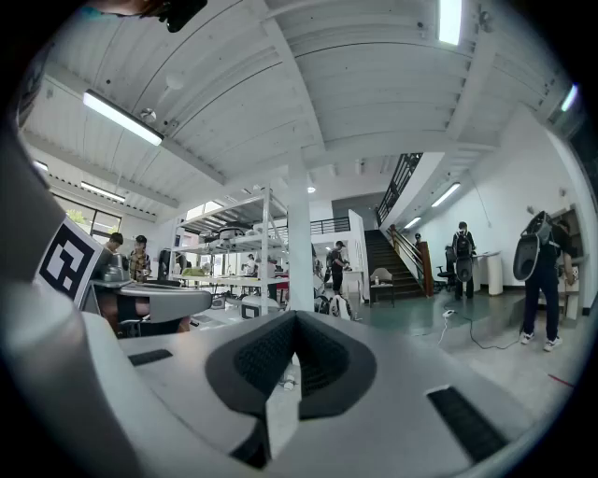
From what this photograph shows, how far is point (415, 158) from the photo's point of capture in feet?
7.793

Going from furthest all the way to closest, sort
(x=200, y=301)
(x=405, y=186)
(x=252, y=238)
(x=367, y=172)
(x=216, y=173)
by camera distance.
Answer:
(x=367, y=172) → (x=405, y=186) → (x=216, y=173) → (x=252, y=238) → (x=200, y=301)

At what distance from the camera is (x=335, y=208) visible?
6653mm

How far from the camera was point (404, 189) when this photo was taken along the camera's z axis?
2.894 m

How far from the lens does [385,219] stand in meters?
4.622

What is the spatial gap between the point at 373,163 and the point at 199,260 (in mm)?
8373

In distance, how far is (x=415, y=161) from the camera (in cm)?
241.5

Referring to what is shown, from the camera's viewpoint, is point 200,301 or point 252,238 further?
point 252,238

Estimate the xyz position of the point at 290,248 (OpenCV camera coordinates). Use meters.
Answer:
(-0.081, 0.105, 1.501)

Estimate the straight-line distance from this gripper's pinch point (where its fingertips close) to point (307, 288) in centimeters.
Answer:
142.3

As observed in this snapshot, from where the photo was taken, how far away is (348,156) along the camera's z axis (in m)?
1.621

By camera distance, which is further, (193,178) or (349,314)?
(193,178)

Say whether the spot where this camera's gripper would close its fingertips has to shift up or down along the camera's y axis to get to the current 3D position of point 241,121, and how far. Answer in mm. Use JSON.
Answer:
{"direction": "up", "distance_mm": 1385}

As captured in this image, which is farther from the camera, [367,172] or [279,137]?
[367,172]

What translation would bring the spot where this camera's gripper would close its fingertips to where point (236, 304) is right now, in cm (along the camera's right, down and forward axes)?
(-68.6, 69.9, 135.2)

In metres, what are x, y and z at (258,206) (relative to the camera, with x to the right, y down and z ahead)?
(-0.411, -0.338, 1.433)

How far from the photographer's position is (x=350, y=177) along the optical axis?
20.717 feet

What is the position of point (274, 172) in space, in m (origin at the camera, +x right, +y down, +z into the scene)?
(-0.334, -0.953, 1.894)

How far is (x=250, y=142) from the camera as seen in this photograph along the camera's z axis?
5.195ft

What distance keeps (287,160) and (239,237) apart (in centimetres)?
126.4

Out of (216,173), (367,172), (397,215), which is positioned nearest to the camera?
(216,173)

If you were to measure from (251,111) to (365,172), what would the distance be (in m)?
6.298

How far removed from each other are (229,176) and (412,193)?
374.0cm

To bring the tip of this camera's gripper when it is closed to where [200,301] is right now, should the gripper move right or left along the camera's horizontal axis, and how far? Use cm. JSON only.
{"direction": "left", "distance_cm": 10.1}

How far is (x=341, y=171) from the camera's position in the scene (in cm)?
601.1

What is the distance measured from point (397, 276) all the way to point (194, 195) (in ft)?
16.106

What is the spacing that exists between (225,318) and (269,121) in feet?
6.990
